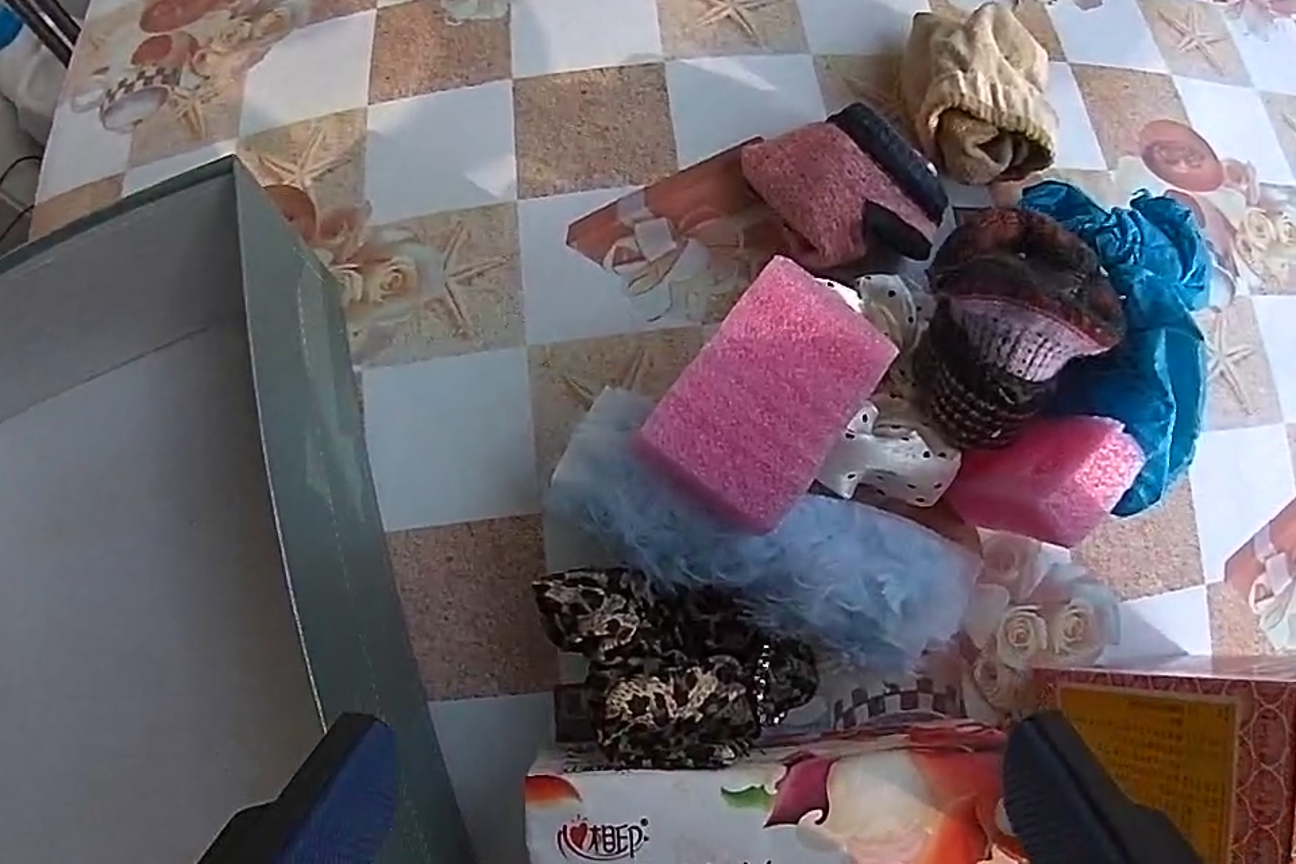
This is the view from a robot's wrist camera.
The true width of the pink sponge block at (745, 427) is 4.5 cm.
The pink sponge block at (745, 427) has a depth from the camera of 22.6 cm.
